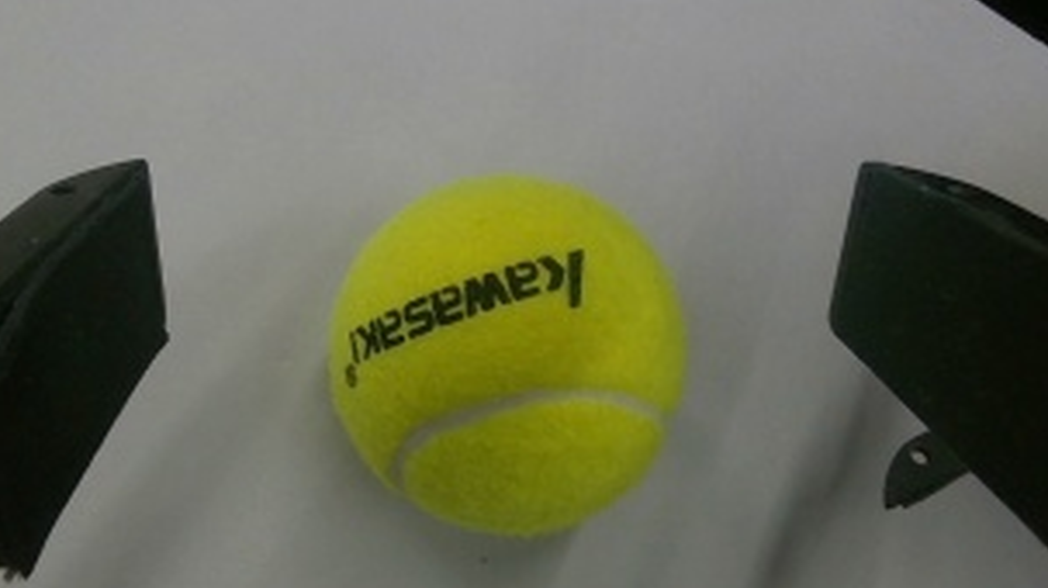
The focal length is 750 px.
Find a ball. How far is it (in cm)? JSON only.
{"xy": [506, 347], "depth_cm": 11.4}
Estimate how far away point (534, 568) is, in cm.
16.2
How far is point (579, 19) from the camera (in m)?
0.229
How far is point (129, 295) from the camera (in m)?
0.088
